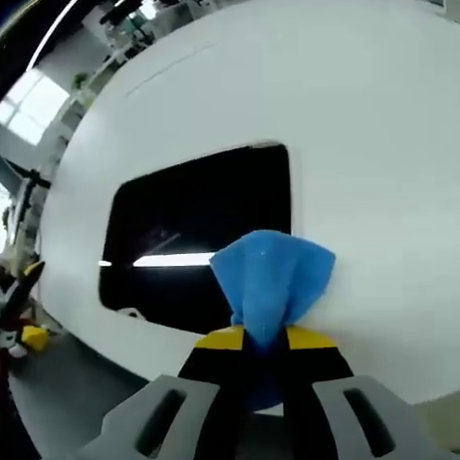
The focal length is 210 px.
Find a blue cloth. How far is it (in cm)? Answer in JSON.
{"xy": [270, 286], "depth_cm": 9.9}
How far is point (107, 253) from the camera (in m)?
0.210
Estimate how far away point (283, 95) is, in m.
0.190
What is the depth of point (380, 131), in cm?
14.3
